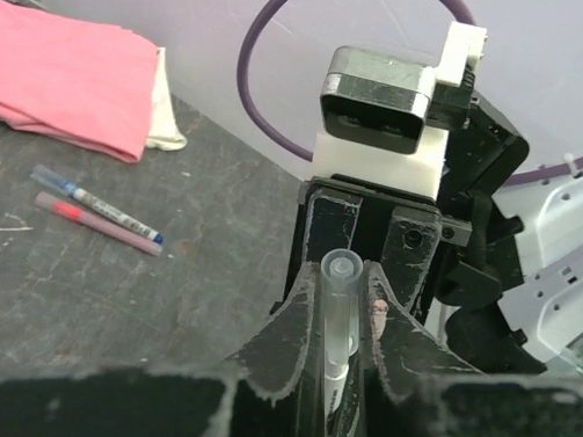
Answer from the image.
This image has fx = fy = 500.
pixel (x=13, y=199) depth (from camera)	19 in
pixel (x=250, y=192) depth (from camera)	26 in
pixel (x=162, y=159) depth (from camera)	25 in
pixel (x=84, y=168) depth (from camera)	22 in
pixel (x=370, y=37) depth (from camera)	26 in
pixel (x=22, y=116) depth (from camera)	21 in
